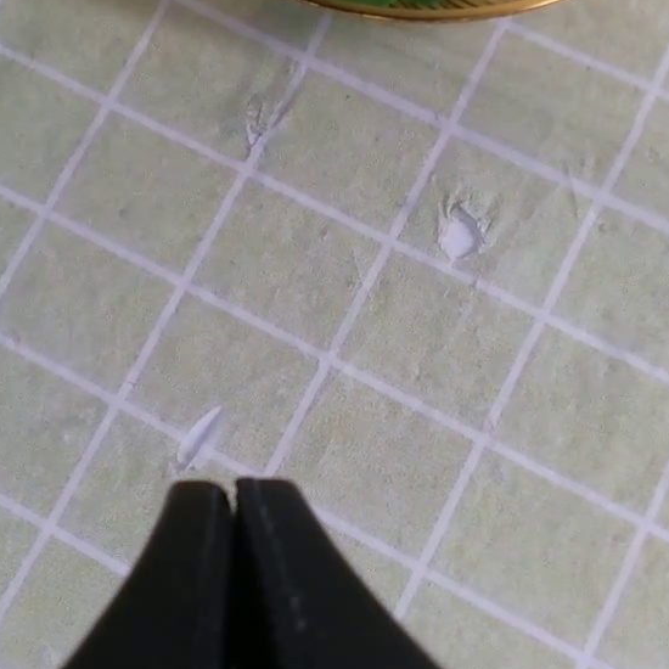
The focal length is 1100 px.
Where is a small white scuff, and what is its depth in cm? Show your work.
Location: (206, 425)
Edge pixels: (176, 467), (221, 407)
Apparent size = sqrt((221 - 176)^2 + (467 - 407)^2) = 75 px
Real size ≈ 2.1 cm
Depth = focal length * real size / apparent size = 1100 * 2.1 / 75 = 30.8 cm
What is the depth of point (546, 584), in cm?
30.1
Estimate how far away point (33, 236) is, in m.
0.33
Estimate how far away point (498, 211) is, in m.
0.33
